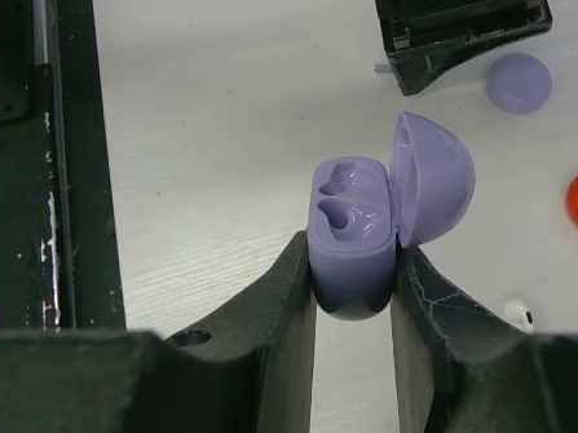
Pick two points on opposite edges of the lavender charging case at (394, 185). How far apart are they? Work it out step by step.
True span ≈ 4.7 cm
Endpoints: (314, 279), (444, 128)
Span in the image = √((444 - 314)² + (279 - 128)²) = 199 px
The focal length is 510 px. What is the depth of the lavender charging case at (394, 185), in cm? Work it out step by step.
Depth = focal length × true span / span in the image = 510 × 4.7 / 199 = 12.0 cm
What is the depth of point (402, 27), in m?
0.294
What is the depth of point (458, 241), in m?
0.351
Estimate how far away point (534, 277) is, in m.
0.341
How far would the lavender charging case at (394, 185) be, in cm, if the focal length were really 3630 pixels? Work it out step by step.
Depth = focal length × true span / span in the image = 3630 × 4.7 / 199 = 85.7 cm
